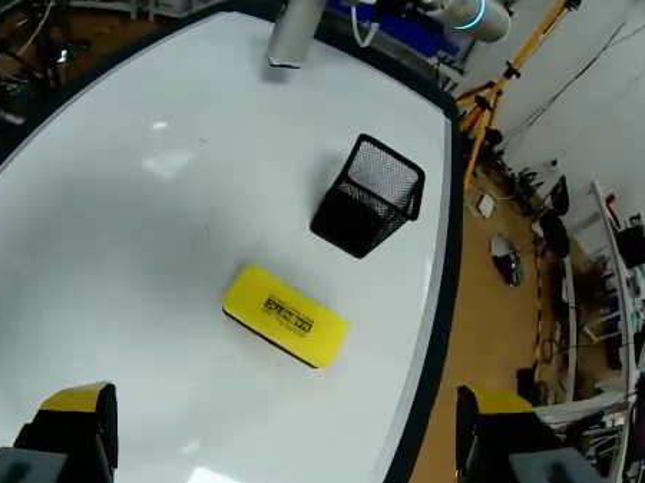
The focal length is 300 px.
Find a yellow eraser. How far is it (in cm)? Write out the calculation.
Location: (261, 301)
Endpoints: (232, 283), (339, 350)
Size in pixels = √((339 - 232)² + (350 - 283)²) = 126 px
Real size ≈ 11.1 cm
Depth = focal length × real size / size in pixels = 300 × 11.1 / 126 = 26.4 cm
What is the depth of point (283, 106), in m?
0.410
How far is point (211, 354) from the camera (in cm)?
25.3
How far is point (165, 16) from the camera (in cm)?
173.7
